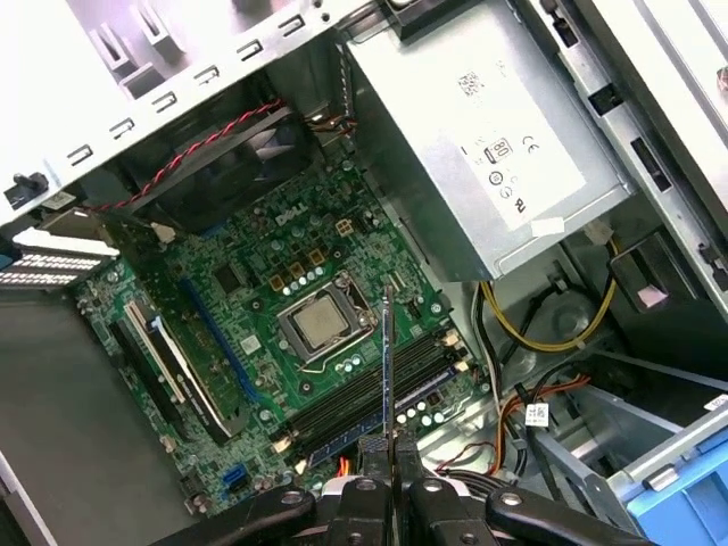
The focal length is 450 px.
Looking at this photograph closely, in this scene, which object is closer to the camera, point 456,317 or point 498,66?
point 498,66

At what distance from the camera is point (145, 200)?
0.212 metres

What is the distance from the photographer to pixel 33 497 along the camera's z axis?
0.228 meters

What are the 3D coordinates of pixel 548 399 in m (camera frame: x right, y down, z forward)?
(0.148, 0.097, 0.355)

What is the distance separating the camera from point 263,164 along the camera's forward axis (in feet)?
0.877

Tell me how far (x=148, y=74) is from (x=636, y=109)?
1.049 feet

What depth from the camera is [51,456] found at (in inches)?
9.99

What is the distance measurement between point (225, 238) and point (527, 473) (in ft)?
0.924

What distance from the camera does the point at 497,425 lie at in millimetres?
329

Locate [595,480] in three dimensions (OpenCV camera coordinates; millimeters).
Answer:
(115, 100, 219)

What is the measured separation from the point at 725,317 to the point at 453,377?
18.3 cm

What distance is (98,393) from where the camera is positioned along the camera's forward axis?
1.053ft

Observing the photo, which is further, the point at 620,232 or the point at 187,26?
the point at 187,26

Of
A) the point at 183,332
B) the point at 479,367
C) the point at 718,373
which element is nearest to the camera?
the point at 718,373

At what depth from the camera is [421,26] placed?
0.210m

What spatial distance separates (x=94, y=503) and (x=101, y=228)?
0.166m

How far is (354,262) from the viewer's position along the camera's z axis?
35.2cm

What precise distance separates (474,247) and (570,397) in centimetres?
20.4

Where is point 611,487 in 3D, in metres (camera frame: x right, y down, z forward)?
(0.116, 0.097, 0.207)

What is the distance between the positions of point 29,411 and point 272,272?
0.575 ft

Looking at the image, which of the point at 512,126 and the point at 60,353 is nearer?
the point at 512,126

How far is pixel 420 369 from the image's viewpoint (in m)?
0.345

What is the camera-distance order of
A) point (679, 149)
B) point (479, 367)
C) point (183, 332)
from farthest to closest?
point (479, 367) > point (183, 332) > point (679, 149)
